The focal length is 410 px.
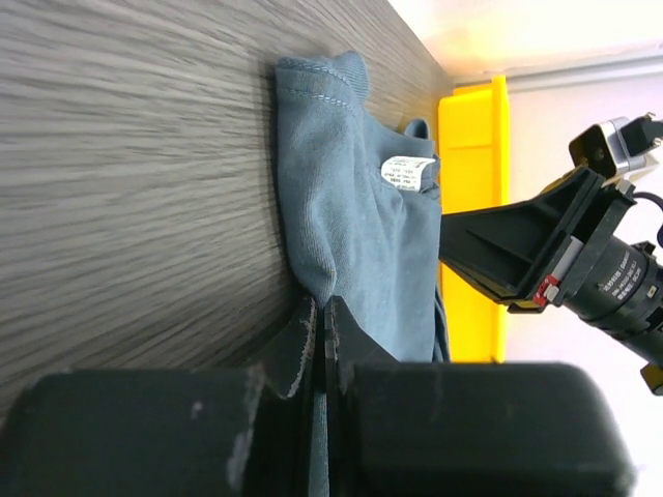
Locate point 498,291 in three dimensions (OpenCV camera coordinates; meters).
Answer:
(0.108, 0.027, 0.264)

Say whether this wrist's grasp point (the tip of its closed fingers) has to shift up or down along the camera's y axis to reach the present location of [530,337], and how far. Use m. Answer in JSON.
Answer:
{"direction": "down", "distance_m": 0.121}

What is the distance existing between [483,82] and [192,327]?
60.0cm

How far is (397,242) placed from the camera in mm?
230

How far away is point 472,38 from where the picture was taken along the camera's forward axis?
0.394 meters

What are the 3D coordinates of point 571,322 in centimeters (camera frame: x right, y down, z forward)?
(37.1, 11.1, 62.6)

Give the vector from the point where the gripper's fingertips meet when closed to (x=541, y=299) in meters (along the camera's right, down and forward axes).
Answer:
(0.127, 0.011, 0.090)

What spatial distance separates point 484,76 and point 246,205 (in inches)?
22.29

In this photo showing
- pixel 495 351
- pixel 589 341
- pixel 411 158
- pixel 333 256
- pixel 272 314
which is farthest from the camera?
pixel 589 341

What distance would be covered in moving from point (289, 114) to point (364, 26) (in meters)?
0.105

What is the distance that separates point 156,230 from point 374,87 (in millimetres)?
172

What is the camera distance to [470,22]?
0.344 m

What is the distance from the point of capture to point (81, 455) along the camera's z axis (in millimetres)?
29

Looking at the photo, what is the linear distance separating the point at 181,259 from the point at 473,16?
34.2cm

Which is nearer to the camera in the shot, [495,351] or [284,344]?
[284,344]

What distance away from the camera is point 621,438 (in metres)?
0.031

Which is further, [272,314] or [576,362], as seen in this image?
[576,362]

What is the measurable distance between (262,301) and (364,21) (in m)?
0.160

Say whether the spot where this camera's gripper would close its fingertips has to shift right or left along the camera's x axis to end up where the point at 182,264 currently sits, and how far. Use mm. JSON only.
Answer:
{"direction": "left", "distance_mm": 31}

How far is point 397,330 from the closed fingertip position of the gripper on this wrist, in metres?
0.108

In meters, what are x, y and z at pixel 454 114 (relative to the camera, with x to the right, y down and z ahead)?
(0.124, -0.139, 0.412)

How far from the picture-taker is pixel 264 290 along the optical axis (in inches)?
4.93

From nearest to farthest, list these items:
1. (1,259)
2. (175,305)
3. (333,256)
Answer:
(1,259) < (175,305) < (333,256)

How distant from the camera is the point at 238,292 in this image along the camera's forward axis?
11.3cm

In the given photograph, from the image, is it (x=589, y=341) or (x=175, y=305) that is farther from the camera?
(x=589, y=341)

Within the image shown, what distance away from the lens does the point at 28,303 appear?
6.4cm

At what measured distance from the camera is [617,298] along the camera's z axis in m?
0.245
